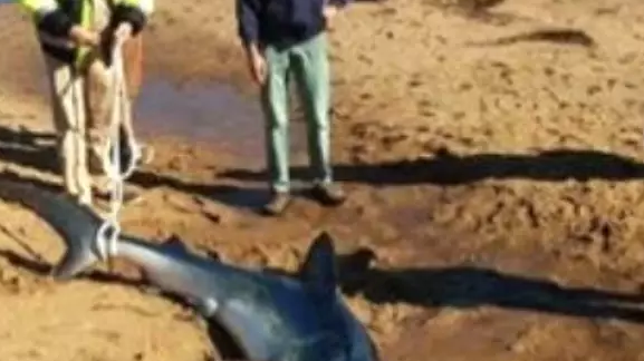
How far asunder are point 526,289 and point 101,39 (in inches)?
108

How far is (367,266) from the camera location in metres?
7.42

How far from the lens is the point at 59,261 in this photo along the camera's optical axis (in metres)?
7.19

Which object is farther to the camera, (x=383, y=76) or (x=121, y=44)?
(x=383, y=76)

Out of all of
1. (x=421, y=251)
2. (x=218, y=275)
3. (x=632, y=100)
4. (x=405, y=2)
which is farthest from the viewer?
(x=405, y=2)

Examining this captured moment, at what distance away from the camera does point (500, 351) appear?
6375mm

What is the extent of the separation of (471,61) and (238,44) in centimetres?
288

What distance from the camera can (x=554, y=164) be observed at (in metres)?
8.90

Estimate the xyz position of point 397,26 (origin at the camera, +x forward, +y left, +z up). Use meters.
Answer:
(14.24, -0.81, 1.66)

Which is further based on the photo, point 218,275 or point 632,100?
point 632,100

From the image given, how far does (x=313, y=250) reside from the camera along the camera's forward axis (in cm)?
625

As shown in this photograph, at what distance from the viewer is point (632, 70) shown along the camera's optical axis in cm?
1147

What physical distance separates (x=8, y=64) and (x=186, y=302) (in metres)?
7.73

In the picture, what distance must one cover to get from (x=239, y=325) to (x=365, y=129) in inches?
167

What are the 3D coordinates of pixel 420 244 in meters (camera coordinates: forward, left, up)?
(7.85, -0.58, -0.38)

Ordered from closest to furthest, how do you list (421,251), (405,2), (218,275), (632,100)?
(218,275), (421,251), (632,100), (405,2)

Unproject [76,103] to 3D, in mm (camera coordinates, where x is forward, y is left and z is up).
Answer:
(7883, 1447, 458)

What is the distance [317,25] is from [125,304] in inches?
85.1

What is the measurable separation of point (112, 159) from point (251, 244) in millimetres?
1109

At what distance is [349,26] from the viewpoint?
14.4 meters

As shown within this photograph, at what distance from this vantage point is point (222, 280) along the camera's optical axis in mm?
6452

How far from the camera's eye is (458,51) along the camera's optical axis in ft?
42.0

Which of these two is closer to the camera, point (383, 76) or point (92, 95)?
point (92, 95)
